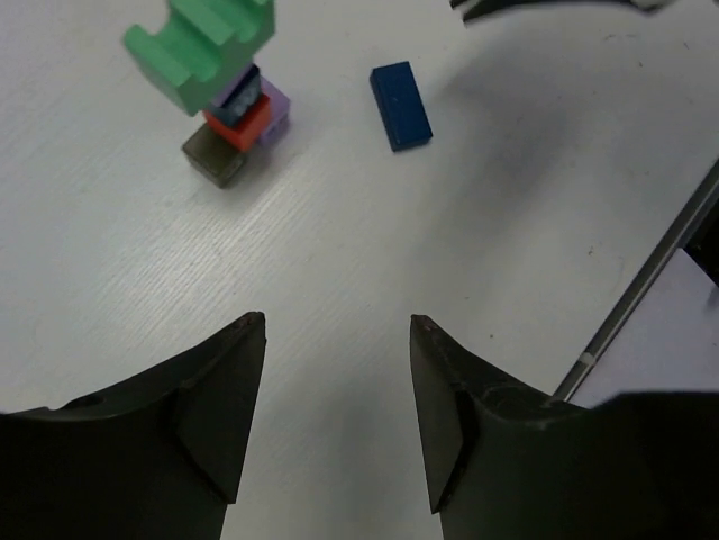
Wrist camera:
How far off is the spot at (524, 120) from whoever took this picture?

Roughly 35.1 cm

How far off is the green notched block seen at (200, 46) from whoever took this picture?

Roughly 18.3 cm

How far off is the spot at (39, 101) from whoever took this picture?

Roughly 28.9 cm

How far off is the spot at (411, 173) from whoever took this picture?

Roughly 33.0 cm

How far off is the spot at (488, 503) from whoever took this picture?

Roughly 6.8 cm

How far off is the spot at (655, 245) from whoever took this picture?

Roughly 36.3 cm

